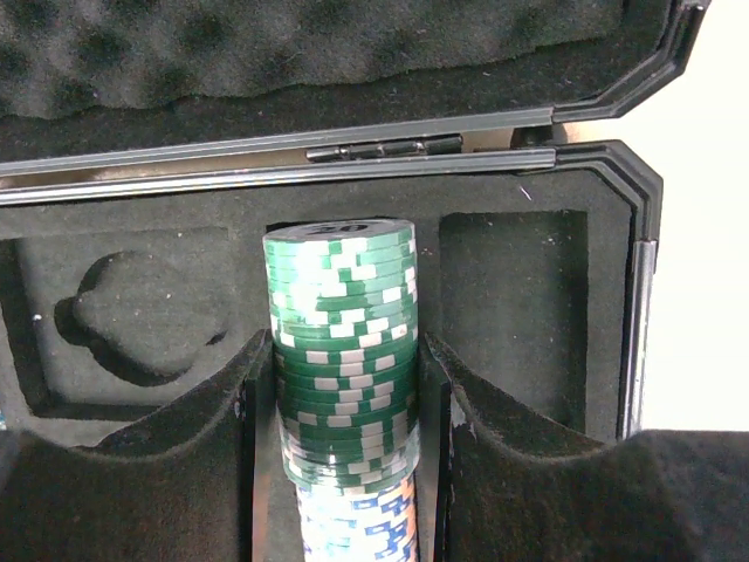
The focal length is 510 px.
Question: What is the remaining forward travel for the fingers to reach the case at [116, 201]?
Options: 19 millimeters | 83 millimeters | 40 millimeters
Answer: 40 millimeters

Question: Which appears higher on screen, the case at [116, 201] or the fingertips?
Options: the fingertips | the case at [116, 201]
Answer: the case at [116, 201]

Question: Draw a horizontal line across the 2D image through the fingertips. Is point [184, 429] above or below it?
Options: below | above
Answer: below

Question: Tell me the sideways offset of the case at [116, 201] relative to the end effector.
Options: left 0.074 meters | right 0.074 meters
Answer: left 0.074 meters

